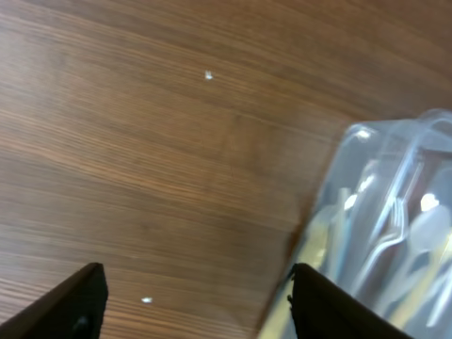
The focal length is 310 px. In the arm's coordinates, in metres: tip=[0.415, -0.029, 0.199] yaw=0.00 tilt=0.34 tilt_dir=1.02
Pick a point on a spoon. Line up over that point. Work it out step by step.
Spoon: at (429, 226)
Where the gripper would land: (160, 168)
Gap right in the picture ~ 0.326 m
Gap up in the picture ~ -0.077 m
Picture right, in the arm's axes = (cos(yaw), sin(yaw)) = (cos(0.00), sin(0.00)) = (1.000, 0.000)
Picture up, in the arm's axes = (-sin(yaw), cos(yaw)) = (0.000, 1.000)
Move = gap right * picture right + gap up * picture up = 0.326 * (1.000, 0.000) + (-0.077) * (0.000, 1.000) = (0.326, -0.077) m
Target = tip + move = (0.415, -0.029) + (0.326, -0.077) = (0.741, -0.106) m
Distance to move = sqrt(0.326**2 + (-0.077)**2) = 0.335 m
Lined up before moving (within 0.02 m)? 0.335 >= 0.02, so no
